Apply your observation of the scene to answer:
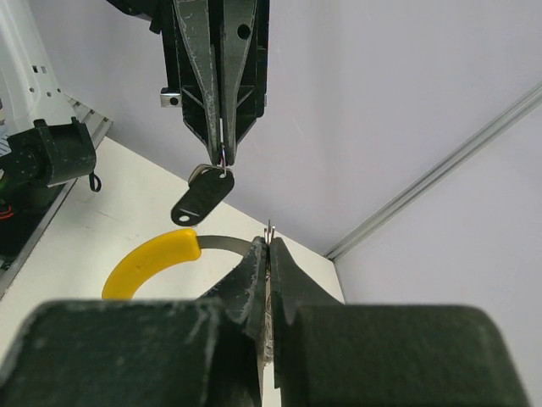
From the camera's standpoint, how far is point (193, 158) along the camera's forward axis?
798 millimetres

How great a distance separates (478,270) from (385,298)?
226 mm

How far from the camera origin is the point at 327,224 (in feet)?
3.192

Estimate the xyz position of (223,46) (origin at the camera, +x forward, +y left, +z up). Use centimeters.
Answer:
(19.5, 2.9, 9.5)

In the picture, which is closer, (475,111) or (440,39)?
(440,39)

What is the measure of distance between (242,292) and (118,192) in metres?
0.592

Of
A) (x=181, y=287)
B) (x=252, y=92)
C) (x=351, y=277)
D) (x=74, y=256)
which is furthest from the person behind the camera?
(x=351, y=277)

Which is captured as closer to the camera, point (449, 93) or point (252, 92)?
point (252, 92)

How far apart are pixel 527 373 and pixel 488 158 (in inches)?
18.65

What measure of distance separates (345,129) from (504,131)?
389 millimetres

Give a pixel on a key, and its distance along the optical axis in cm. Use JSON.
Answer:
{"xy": [201, 197], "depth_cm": 19.2}

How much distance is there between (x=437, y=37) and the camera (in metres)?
0.666

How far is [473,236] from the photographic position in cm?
72.7

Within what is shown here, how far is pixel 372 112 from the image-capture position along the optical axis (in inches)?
29.90

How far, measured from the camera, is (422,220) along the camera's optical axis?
0.854 m

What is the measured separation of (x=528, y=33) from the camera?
2.212 ft

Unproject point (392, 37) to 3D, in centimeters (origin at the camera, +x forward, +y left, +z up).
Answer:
(65.9, -24.3, 33.9)

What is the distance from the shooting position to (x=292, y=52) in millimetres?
663
